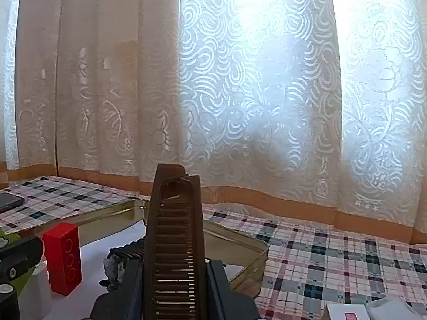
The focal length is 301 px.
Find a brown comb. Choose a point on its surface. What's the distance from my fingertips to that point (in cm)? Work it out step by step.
Where the fingertips would meet: pixel (174, 274), depth ≈ 12.9 cm
Brown comb: pixel (176, 270), depth ≈ 11.4 cm
Ahead = object depth - fingertip depth = 11.4 - 12.9 = -1.5 cm
Right of the fingertips ≈ 0.1 cm
Down from the fingertips ≈ -0.6 cm
Straight-line distance = √(ahead² + right² + down²) = √((-1.5)² + 0.1² + (-0.6)²) = 1.6 cm
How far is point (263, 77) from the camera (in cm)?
44.4
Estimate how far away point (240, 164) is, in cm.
50.7
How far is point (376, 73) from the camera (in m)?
0.337
